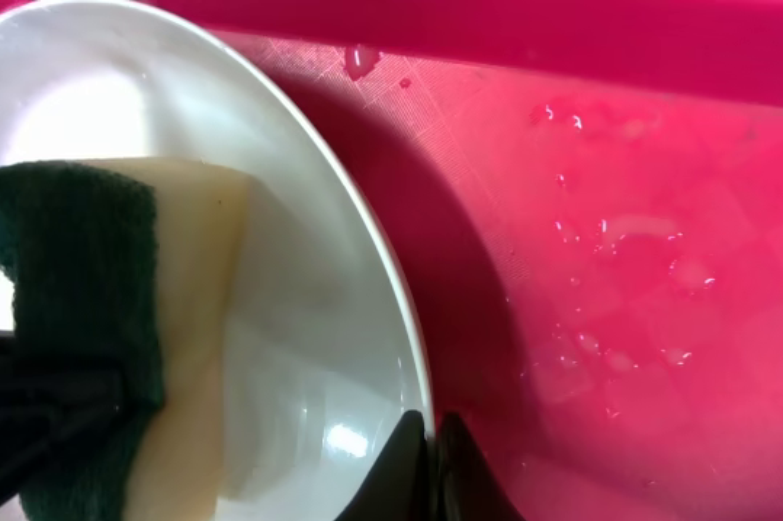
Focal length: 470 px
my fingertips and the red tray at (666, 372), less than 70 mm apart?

yes

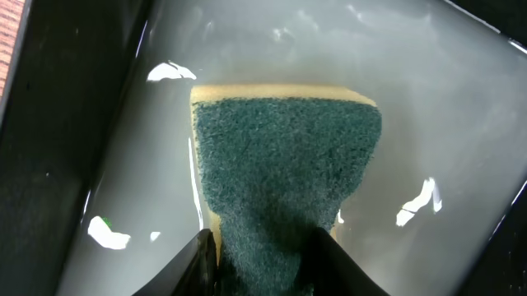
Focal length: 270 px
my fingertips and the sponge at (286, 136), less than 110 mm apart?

yes

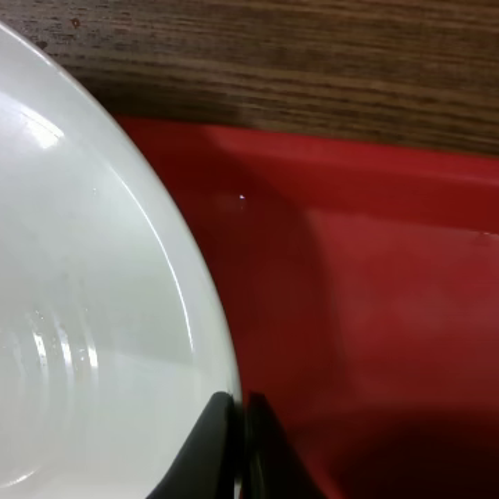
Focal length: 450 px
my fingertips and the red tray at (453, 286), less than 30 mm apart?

no

